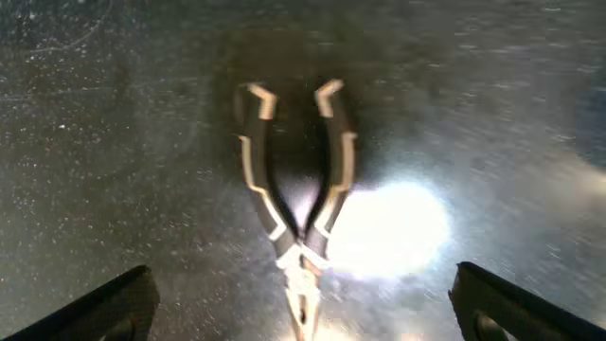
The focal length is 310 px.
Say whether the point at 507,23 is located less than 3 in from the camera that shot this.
no
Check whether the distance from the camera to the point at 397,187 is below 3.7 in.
no
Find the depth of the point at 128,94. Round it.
approx. 7 in
